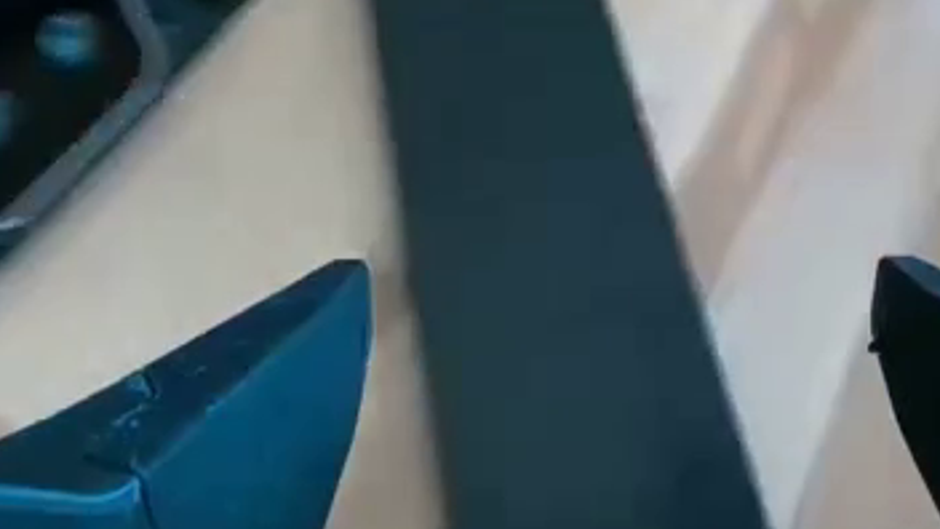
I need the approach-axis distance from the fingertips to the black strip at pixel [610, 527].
1.3 centimetres
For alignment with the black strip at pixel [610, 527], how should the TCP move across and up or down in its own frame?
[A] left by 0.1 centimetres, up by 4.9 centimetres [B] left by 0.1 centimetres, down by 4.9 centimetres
B
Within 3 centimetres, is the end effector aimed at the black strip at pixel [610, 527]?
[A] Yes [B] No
B
